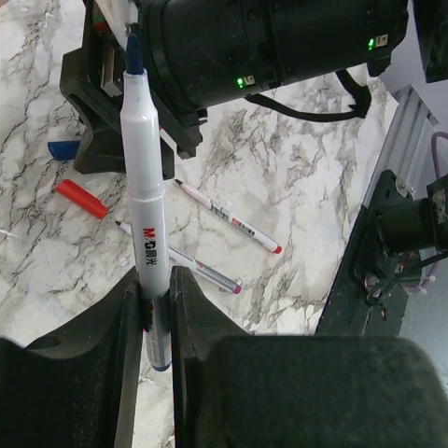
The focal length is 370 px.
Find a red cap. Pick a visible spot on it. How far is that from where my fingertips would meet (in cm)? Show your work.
Where the fingertips would meet: pixel (158, 274), depth: about 14.9 cm
Red cap: pixel (67, 187), depth: about 27.6 cm
Forward = object depth - fingertip depth = 27.6 - 14.9 = 12.7 cm
Right of the fingertips: about -7.5 cm
Down from the fingertips: about -5.0 cm
Distance = sqrt(forward^2 + right^2 + down^2) = sqrt(12.7^2 + (-7.5)^2 + (-5.0)^2) = 15.6 cm
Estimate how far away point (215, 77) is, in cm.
17.8
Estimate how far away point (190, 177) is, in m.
0.349
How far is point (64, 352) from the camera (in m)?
0.065
